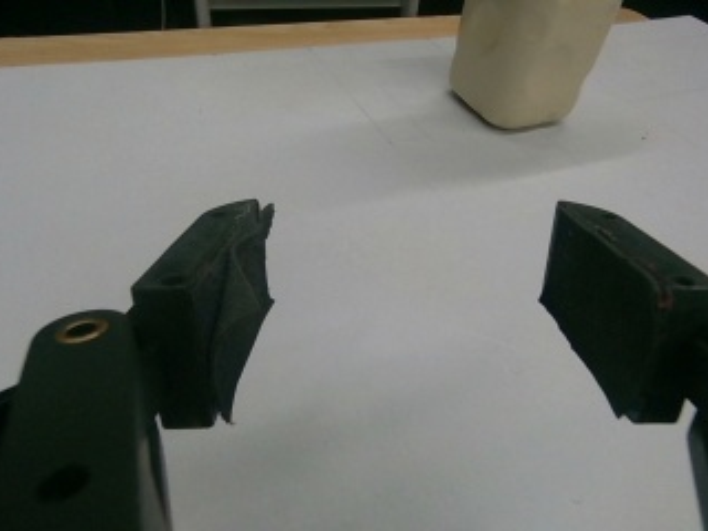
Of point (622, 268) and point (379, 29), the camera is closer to point (622, 268).
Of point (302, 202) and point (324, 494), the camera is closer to point (324, 494).
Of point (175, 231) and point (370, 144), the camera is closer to point (175, 231).
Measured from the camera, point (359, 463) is 0.17 meters away.
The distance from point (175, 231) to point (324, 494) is 0.14 meters.
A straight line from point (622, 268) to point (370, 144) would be 0.25 meters long.
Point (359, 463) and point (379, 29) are 0.46 meters apart.
